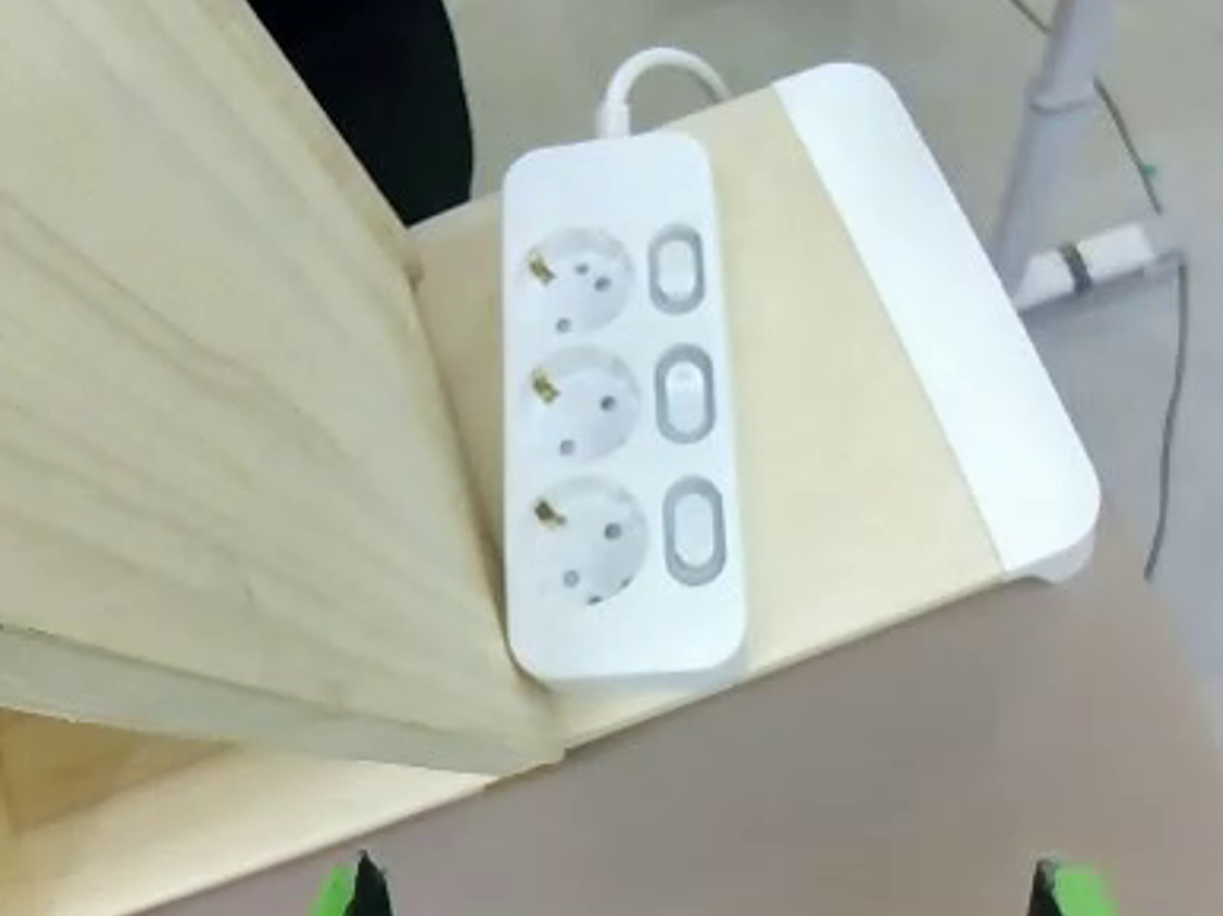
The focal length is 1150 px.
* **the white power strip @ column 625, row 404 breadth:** 72 millimeters.
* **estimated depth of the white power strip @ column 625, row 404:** 344 millimeters.
